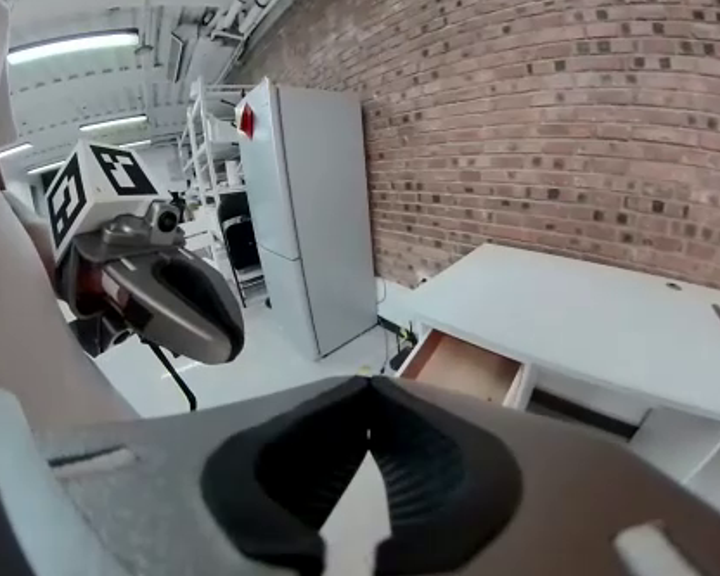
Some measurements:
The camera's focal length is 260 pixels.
Query: From the camera, how far is the spot at (253, 289)?
Result: It's about 2.333 meters away.
Query: the spot at (533, 272) vs the spot at (409, 263), which is further away
Result: the spot at (409, 263)
Query: What's the range from the camera to the spot at (173, 220)?
Result: Roughly 0.189 meters from the viewpoint.
Query: Less than 0.79 meters from the camera: is that where the spot at (360, 281) is? True or false?
Result: false
Query: The spot at (492, 151) and the spot at (409, 263): distance?
Result: They're about 0.771 meters apart.
